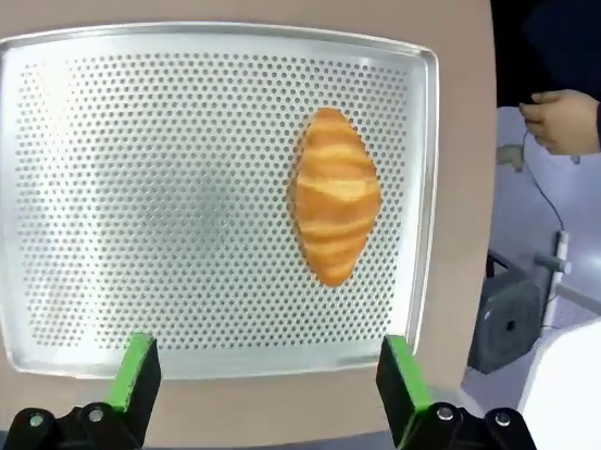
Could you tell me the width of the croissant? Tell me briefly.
The physical width of the croissant comes out to 72 millimeters.
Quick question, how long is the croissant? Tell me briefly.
A ruler laid along the croissant would read about 130 millimeters.
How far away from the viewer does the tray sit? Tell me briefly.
The estimated depth of the tray from the camera is 314 millimeters.
